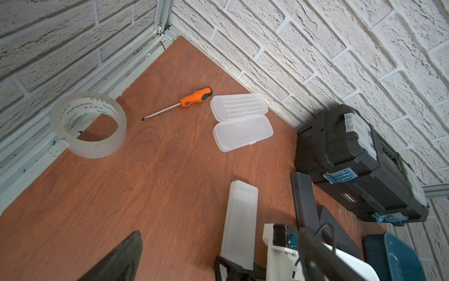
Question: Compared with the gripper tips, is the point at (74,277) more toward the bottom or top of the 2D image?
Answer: Bottom

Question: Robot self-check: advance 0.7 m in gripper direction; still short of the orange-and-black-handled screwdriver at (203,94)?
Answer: No

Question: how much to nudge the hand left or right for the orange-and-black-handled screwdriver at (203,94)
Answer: 4.7 cm to the left

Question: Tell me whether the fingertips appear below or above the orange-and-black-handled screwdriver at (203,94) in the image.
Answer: Below

